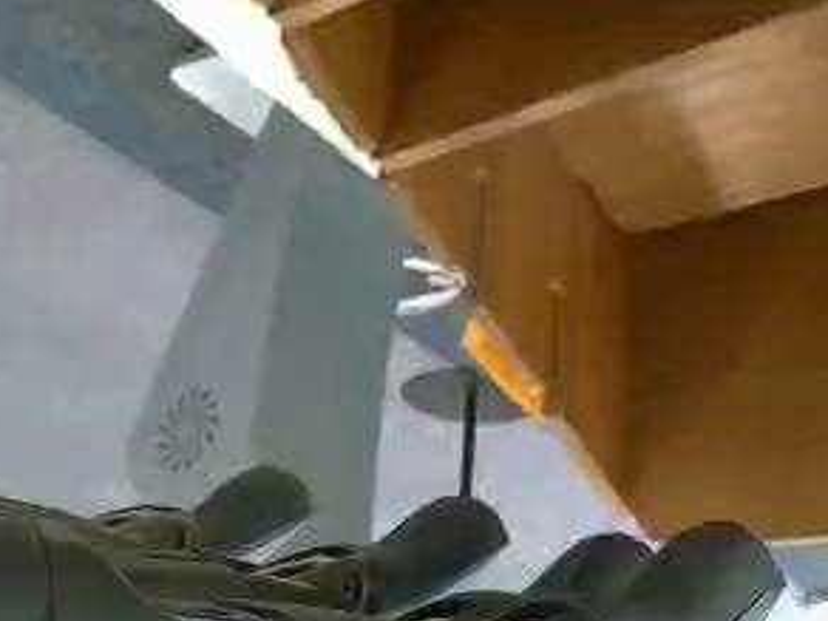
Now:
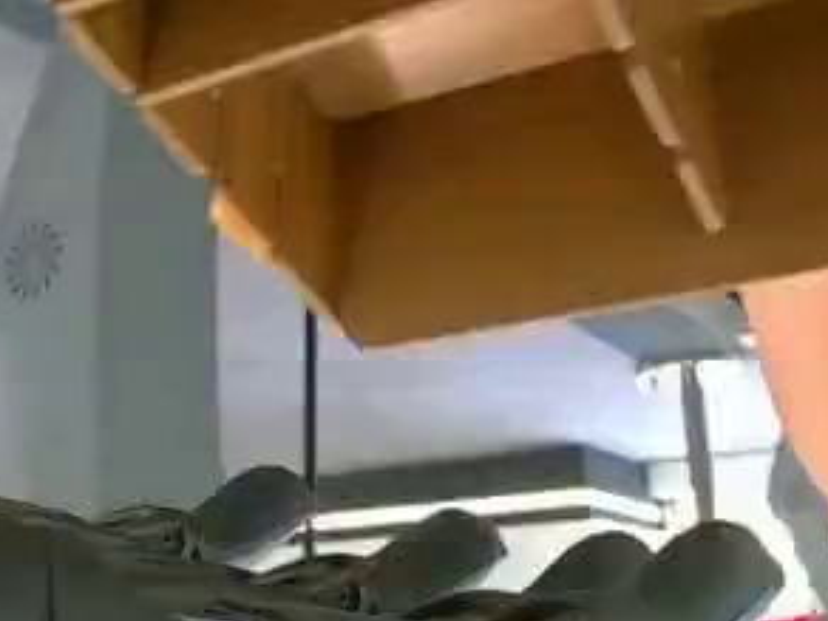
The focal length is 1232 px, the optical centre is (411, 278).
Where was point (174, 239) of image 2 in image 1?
[345, 403]
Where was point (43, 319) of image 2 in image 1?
[191, 484]
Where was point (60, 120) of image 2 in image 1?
[232, 277]
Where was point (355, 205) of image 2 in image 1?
[659, 348]
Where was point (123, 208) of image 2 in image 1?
[284, 381]
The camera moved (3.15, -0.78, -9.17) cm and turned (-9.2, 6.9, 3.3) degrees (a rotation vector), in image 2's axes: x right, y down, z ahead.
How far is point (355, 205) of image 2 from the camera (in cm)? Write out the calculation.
Match in image 1: (659, 348)
Lens distortion: small
Without the rotation = (659, 348) rotated by (9.2, -6.9, -3.3) degrees = (506, 140)
Parallax in x = 506 - 355 = 151 px
Pixels from centre = 506 - 411 = 95 px
Depth = (focal length * move right - pixels from centre * move ahead) / parallax = (1232 * 3.15 - 95 * (-9.17)) / 151 = (3880.8 - (-871.15)) / 151 = 4751.95 / 151 = 31.5 cm
